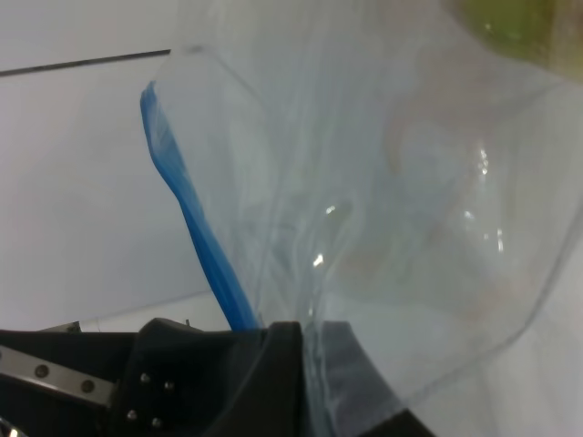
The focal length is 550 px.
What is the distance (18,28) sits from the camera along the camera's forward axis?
55.2 centimetres

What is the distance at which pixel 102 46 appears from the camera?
58.4cm

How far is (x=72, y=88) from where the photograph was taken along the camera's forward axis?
595mm

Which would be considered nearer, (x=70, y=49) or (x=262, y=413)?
(x=262, y=413)

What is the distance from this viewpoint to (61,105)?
1.967 feet

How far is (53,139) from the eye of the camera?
61.4 cm

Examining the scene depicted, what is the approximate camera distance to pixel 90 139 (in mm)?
626

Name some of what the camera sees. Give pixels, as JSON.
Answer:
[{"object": "bag", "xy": [410, 228]}]

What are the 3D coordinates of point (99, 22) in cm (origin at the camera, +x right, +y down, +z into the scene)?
(-19.7, -20.1, 57.1)

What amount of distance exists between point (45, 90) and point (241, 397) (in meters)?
0.585

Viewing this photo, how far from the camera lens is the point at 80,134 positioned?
24.41 inches

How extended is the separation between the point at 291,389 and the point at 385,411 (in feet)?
0.049

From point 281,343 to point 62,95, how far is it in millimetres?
571

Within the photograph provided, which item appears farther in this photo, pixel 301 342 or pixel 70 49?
pixel 70 49

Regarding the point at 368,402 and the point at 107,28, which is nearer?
the point at 368,402

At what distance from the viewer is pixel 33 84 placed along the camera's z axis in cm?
58.2

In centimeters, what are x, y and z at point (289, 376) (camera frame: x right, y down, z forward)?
(-0.1, 2.6, 9.2)

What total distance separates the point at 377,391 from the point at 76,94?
1.931 ft
